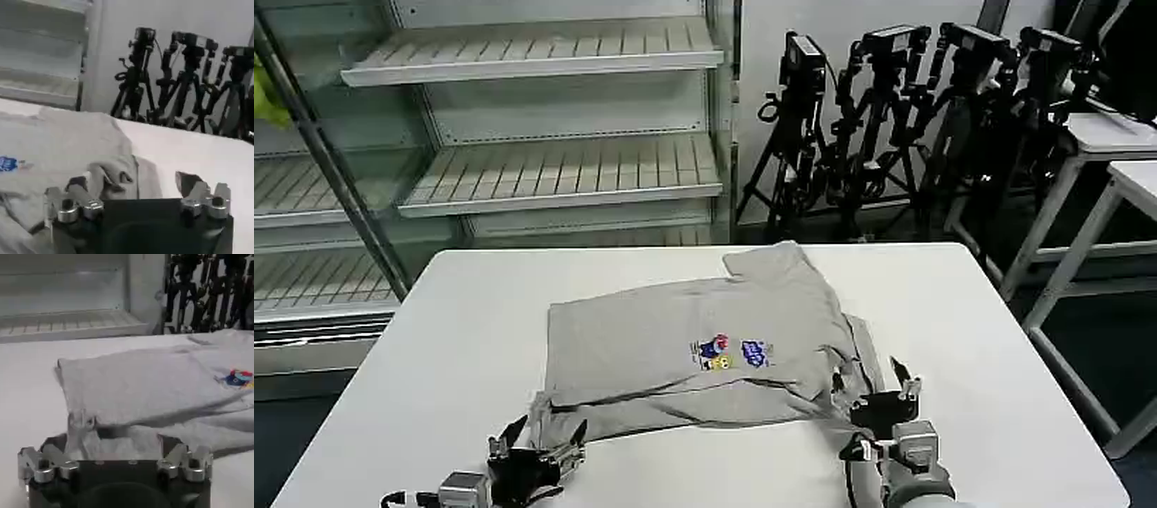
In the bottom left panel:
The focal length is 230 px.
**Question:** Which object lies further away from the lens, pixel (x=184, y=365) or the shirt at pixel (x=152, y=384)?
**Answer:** pixel (x=184, y=365)

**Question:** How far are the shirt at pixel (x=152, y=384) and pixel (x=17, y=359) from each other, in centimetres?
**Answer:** 30.3 centimetres

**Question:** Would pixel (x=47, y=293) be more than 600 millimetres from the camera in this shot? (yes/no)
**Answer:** yes

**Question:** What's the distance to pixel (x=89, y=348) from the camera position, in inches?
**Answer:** 22.0 inches

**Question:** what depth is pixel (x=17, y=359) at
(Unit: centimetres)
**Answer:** 47.9 centimetres

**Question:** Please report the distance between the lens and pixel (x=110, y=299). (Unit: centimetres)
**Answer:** 129.2 centimetres

